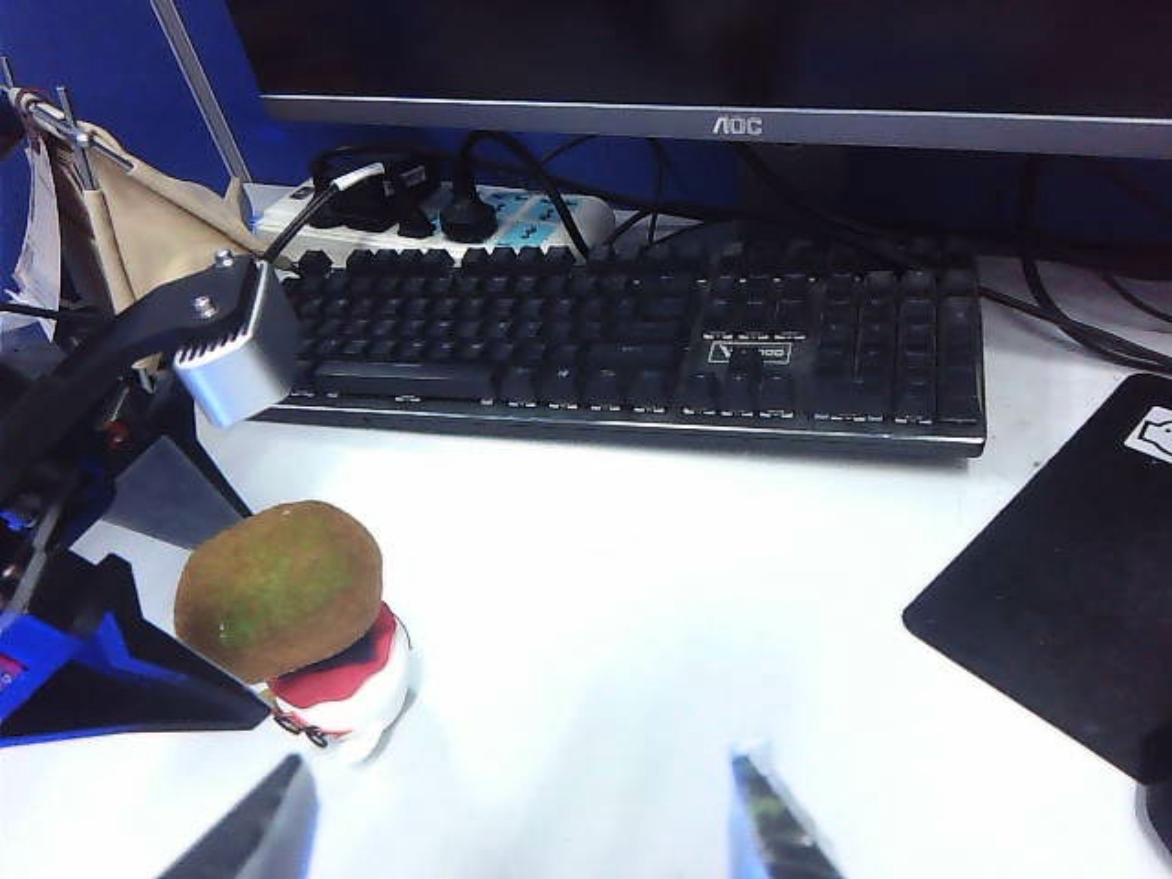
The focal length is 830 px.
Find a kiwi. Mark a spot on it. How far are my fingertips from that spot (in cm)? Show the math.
Where the fingertips would meet: at (518, 761), depth: about 9.6 cm
Kiwi: at (282, 590), depth: about 28.1 cm
Ahead = object depth - fingertip depth = 28.1 - 9.6 = 18.5 cm
Right of the fingertips: about -9.6 cm
Down from the fingertips: about 1.4 cm
Distance = sqrt(ahead^2 + right^2 + down^2) = sqrt(18.5^2 + (-9.6)^2 + 1.4^2) = 20.9 cm
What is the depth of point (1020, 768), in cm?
29.7
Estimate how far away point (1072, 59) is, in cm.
32.2
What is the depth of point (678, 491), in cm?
42.1
